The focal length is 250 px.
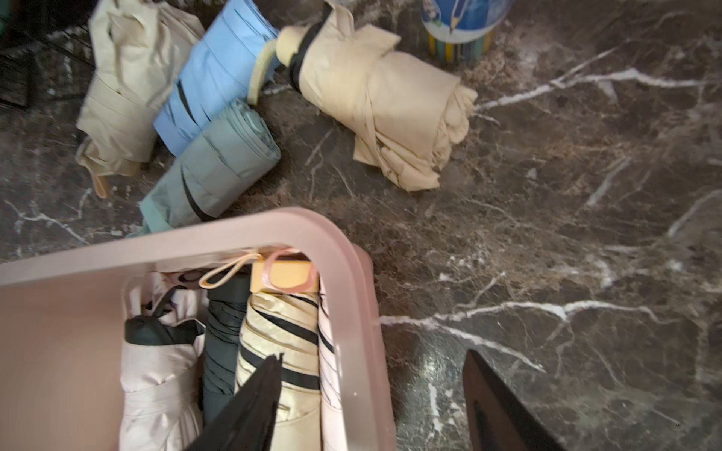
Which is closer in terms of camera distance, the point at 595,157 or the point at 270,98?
the point at 595,157

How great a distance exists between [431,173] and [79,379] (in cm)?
34.2

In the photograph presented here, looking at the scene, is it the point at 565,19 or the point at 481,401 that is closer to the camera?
the point at 481,401

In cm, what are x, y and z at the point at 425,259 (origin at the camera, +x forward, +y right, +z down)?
(22.5, 6.0, 2.7)

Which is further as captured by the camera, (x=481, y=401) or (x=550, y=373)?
(x=550, y=373)

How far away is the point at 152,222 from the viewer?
26.3cm

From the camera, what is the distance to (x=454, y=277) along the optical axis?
0.22 meters

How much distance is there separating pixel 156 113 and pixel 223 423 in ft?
1.01

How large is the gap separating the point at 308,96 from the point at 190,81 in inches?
4.91

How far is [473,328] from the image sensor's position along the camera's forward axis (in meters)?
0.22

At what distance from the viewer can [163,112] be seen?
26.1 cm

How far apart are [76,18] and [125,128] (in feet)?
0.76

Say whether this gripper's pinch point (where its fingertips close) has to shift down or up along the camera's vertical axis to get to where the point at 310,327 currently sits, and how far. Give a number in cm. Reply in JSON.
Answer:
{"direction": "down", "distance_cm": 2.0}

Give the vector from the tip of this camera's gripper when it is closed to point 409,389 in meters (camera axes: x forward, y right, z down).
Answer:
(0.135, 0.042, 0.087)

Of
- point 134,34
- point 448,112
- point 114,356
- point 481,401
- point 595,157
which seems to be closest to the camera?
point 481,401

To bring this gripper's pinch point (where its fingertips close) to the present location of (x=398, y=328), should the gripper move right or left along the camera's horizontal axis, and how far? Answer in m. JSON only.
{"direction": "right", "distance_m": 0.032}

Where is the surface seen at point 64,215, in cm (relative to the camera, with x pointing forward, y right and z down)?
(34.1, -39.7, -1.3)

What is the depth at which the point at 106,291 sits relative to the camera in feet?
0.79

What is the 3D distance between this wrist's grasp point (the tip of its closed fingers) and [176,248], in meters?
0.10

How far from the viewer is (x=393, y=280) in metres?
0.23

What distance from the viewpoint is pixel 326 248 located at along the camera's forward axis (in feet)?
0.31

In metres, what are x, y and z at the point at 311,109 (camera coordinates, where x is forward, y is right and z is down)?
(0.252, -0.047, -0.109)

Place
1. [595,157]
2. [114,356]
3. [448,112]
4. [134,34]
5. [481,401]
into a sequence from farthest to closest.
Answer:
[114,356], [134,34], [595,157], [448,112], [481,401]

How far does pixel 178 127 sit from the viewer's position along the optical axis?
25.5cm

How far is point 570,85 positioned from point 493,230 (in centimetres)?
11.9

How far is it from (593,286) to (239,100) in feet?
1.10

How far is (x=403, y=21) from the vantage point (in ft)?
0.76
